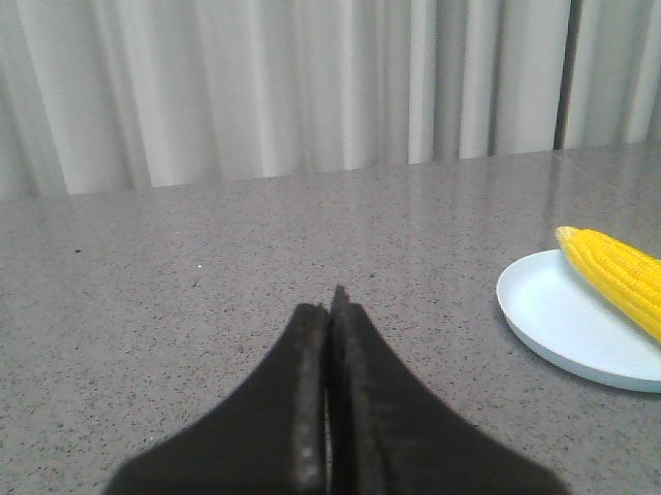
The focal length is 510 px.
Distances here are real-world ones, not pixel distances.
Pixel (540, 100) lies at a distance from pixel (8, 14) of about 79.1cm.
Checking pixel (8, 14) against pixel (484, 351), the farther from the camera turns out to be pixel (8, 14).
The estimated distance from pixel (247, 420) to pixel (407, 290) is 42.5cm.
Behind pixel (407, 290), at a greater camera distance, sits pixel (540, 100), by 32.8cm.
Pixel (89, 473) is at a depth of 32.0cm.
